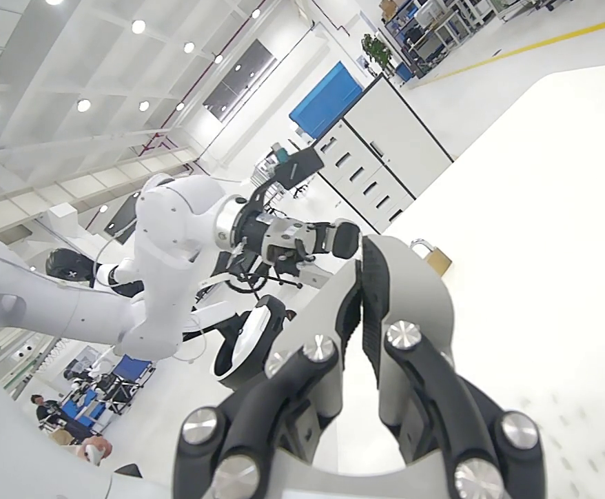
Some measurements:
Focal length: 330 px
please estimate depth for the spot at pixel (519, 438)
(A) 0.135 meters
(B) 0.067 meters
B
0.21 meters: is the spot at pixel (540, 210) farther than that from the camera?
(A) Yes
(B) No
A
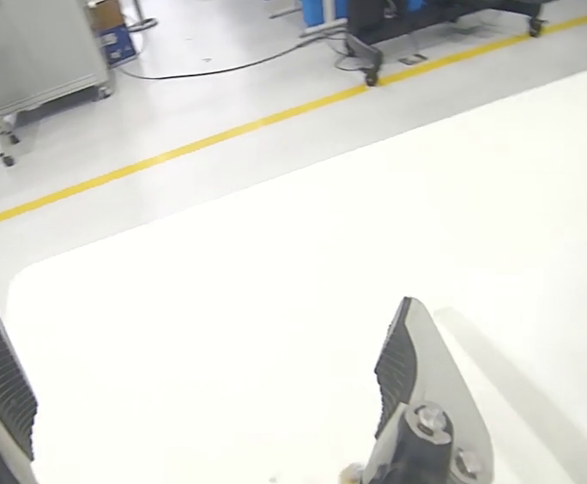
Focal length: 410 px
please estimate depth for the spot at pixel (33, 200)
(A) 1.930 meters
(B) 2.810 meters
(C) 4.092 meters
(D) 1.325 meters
A
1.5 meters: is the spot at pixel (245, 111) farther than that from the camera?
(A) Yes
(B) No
A
